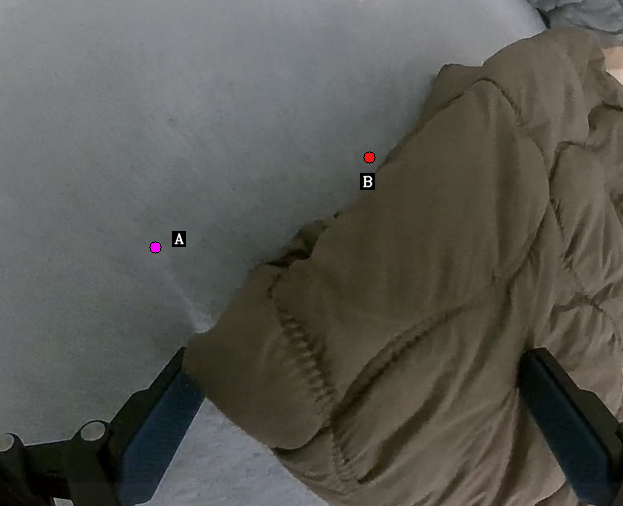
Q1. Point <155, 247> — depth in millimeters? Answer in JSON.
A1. {"value_mm": 115}

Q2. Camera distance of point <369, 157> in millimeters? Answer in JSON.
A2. {"value_mm": 165}

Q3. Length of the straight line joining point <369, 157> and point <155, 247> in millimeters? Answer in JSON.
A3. {"value_mm": 102}

